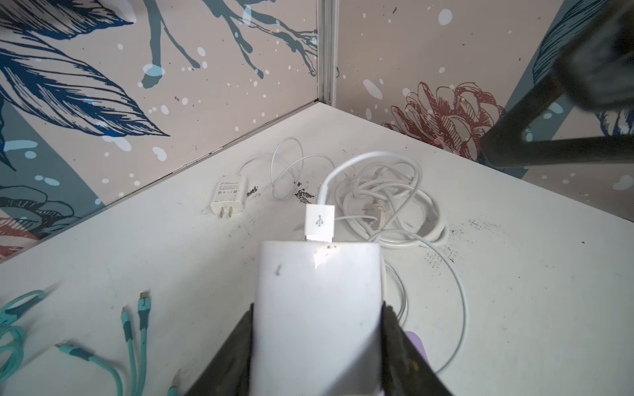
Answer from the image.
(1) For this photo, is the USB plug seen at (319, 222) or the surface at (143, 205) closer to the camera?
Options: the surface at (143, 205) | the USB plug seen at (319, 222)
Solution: the USB plug seen at (319, 222)
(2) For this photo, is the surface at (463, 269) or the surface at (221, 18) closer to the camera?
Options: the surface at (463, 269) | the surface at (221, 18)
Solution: the surface at (463, 269)
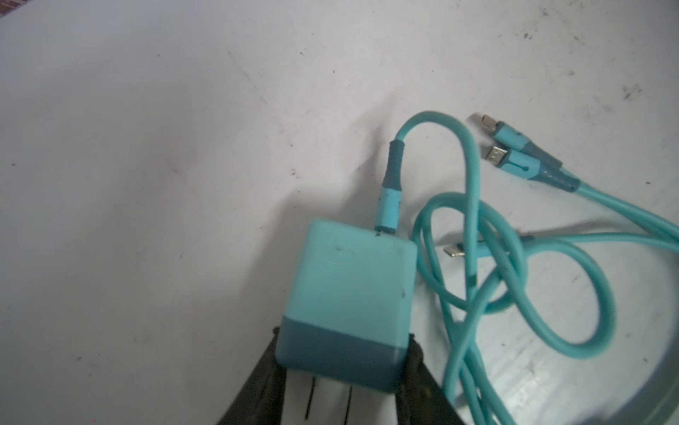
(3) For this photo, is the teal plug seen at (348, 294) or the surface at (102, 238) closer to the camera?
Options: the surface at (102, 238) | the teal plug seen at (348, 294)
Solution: the teal plug seen at (348, 294)
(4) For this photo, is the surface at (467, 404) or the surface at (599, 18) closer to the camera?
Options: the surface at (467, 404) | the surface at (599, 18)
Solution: the surface at (467, 404)
